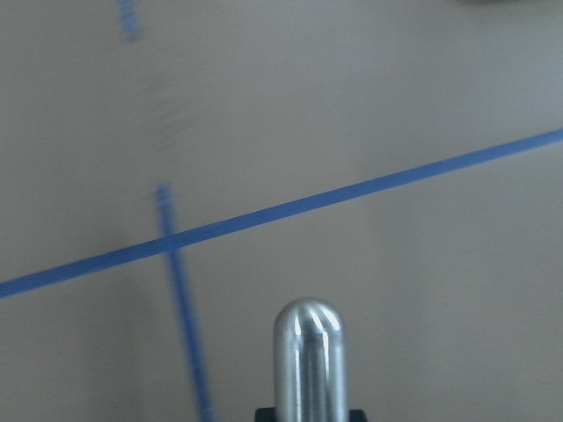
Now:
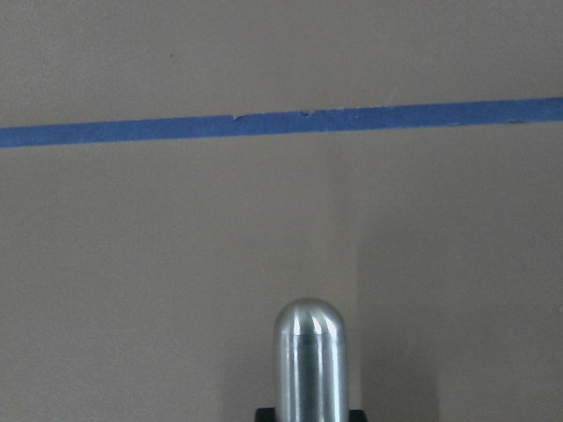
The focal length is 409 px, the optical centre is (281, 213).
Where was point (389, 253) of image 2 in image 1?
[29, 379]
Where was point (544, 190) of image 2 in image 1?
[122, 308]
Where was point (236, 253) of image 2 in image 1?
out of view
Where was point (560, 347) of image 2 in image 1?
[156, 405]
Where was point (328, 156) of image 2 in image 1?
out of view
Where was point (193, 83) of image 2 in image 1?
out of view
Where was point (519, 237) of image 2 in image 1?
[113, 342]
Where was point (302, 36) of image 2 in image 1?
out of view
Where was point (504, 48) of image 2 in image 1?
[77, 227]
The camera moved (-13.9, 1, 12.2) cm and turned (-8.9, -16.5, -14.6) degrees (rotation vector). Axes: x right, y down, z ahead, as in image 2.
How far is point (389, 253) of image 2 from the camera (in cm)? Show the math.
Match in image 1: (29, 379)
Lens distortion: small
Without the rotation = (29, 379) rotated by (8.9, 16.5, 14.6) degrees = (155, 250)
Shift in x = 155 − 389 = -234 px
Pixels from centre = 155 − 281 = -126 px
Depth = (focal length × move right − pixels from centre × move ahead) ÷ shift = (409 × (-13.9) − (-126) × 12.2) ÷ (-234) = (-5685.1 − (-1537.2)) ÷ (-234) = -4147.9 ÷ (-234) = 17.7 cm
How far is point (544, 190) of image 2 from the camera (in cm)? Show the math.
Match in image 1: (122, 308)
Lens distortion: small
Without the rotation = (122, 308) rotated by (8.9, 16.5, 14.6) degrees = (238, 214)
Shift in x = 238 − 544 = -306 px
Pixels from centre = 238 − 281 = -43 px
Depth = (focal length × move right − pixels from centre × move ahead) ÷ shift = (409 × (-13.9) − (-43) × 12.2) ÷ (-306) = (-5685.1 − (-524.6)) ÷ (-306) = -5160.5 ÷ (-306) = 16.9 cm
